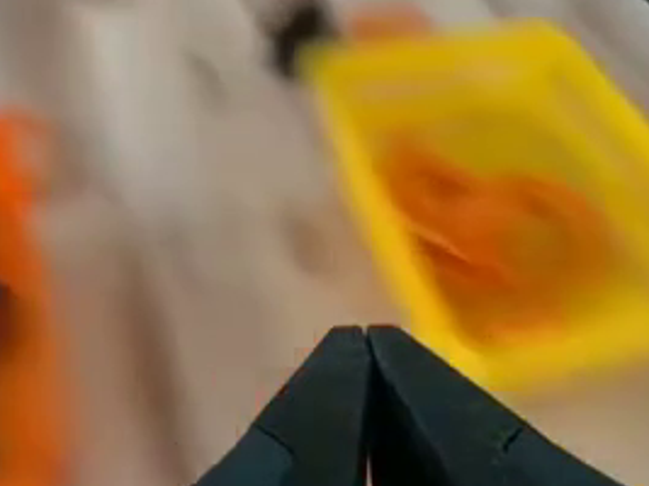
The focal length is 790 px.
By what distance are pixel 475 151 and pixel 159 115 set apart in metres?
0.151

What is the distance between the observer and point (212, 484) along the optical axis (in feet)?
0.208

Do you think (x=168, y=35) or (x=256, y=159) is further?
(x=168, y=35)

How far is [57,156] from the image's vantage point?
0.357m

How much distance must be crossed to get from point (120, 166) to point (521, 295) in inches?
7.23

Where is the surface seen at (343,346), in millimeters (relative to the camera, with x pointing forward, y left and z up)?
(98, -2, -13)

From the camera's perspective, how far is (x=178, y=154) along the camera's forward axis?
362 millimetres

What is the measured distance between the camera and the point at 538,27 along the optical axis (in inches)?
13.32

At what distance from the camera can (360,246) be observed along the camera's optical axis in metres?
0.329

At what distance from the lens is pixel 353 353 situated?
0.310 feet

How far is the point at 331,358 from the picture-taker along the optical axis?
0.093 m

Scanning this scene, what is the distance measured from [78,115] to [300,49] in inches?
4.57

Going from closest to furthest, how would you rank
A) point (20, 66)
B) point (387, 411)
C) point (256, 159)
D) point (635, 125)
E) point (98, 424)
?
point (387, 411) → point (98, 424) → point (635, 125) → point (256, 159) → point (20, 66)

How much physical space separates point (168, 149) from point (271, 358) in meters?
0.124

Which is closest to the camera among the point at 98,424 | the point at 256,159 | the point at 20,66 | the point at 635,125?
the point at 98,424

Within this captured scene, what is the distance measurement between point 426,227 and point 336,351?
0.215m

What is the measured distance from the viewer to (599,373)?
29.3cm

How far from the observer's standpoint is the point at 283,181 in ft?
1.156

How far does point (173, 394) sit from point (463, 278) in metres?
0.114

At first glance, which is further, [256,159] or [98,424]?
[256,159]

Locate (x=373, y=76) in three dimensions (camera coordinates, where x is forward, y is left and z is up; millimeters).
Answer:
(328, -20, 69)

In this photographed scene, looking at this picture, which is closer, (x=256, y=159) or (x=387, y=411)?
(x=387, y=411)

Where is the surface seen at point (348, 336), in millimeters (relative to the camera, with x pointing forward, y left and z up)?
(102, -3, -12)
